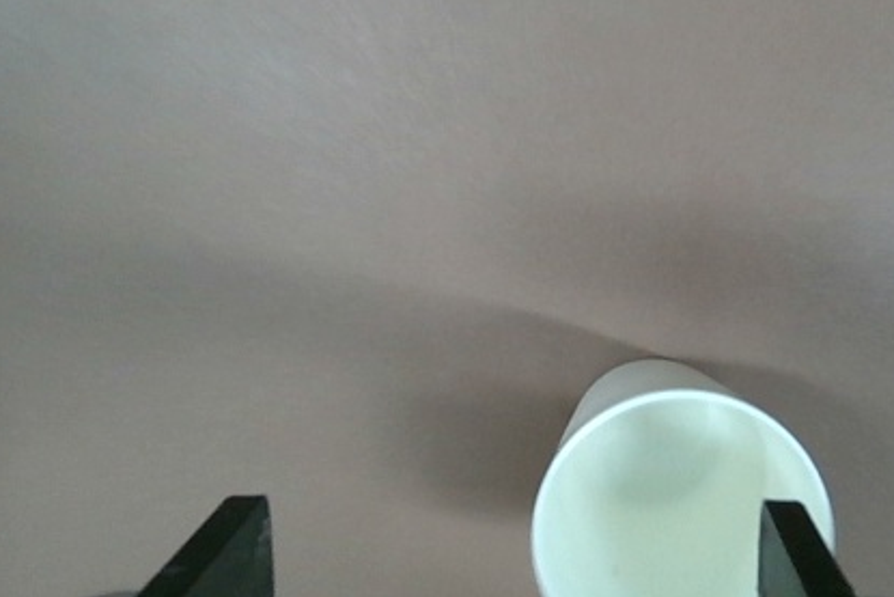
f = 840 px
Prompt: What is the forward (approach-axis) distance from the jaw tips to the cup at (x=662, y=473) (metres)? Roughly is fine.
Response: 0.12 m

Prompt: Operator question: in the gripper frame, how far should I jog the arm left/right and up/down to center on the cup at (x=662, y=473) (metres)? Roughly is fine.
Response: 0.04 m right / 0.03 m down

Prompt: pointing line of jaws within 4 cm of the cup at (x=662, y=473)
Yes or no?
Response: No

